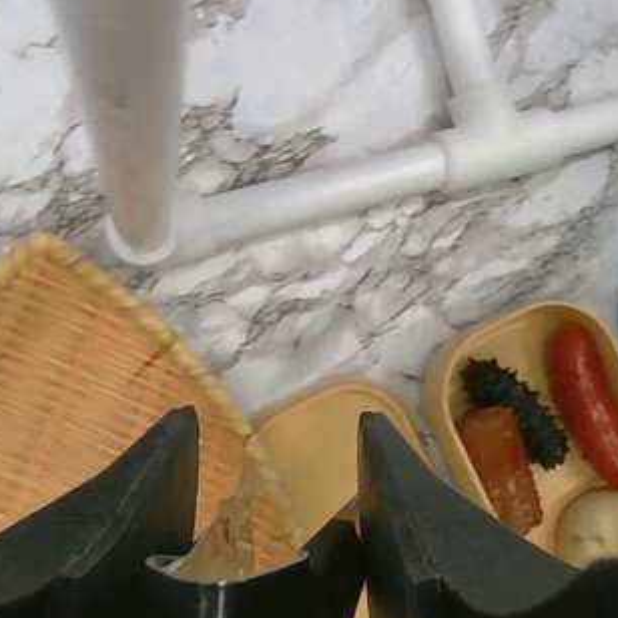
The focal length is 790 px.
[request] If the robot clears objects from right to left in the image, which does it pick first, the red sausage located at [590, 410] or the brown sausage located at [488, 430]?
[reply] the red sausage
[request] Suppose a detector swapped the horizontal pixel positions of the brown sausage located at [488, 430] and the red sausage located at [590, 410], with x growing rightward. Would the x-value it gives the brown sausage located at [488, 430] be too large or too small?
[reply] too large
